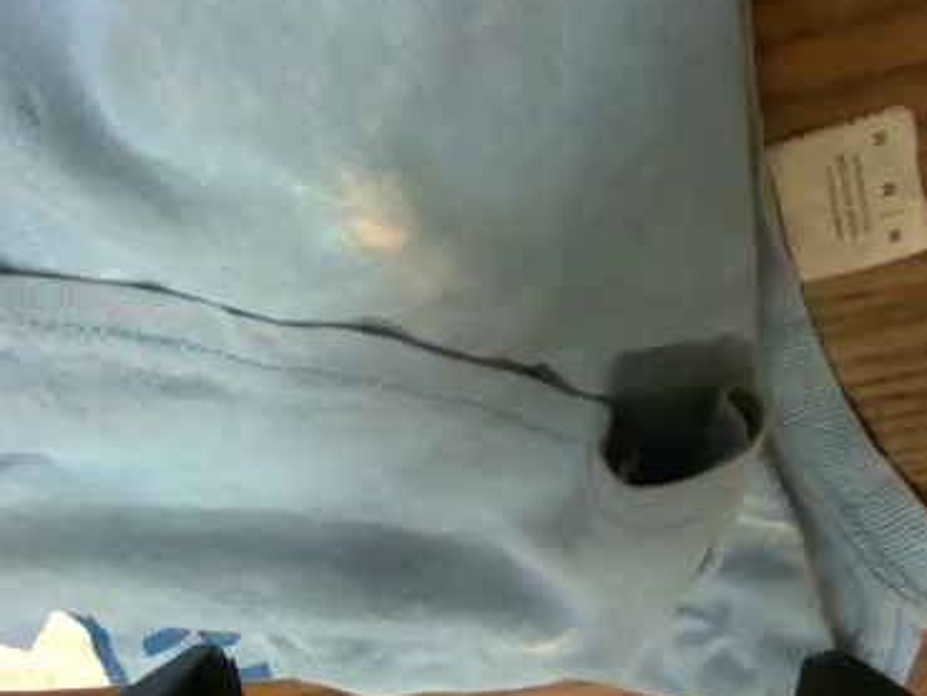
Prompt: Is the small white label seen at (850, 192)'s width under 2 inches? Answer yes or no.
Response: yes

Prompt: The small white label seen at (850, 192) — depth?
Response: About 5.4 inches.

